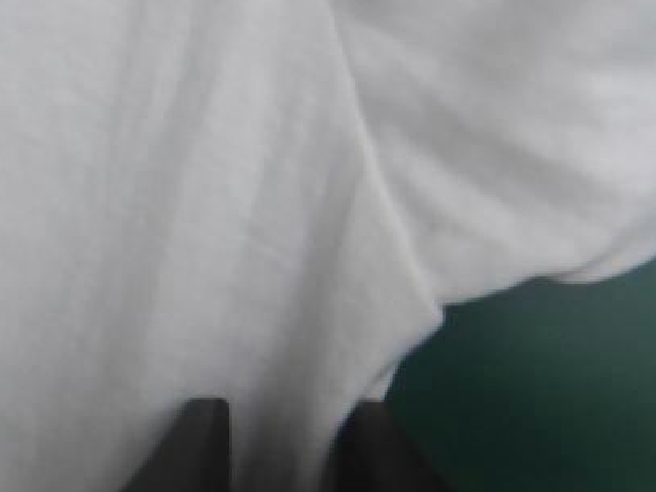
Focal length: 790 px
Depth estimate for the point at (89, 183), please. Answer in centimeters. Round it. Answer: That's 13 centimeters.
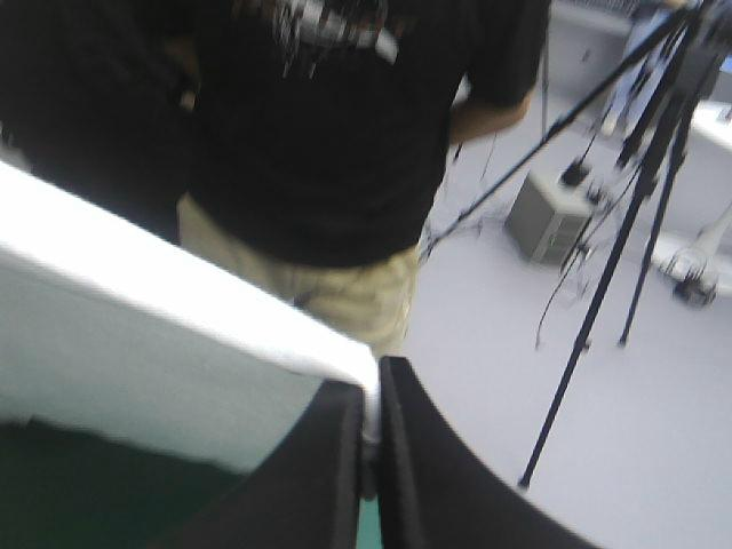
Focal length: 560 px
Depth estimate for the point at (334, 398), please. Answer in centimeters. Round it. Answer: That's 10 centimeters.
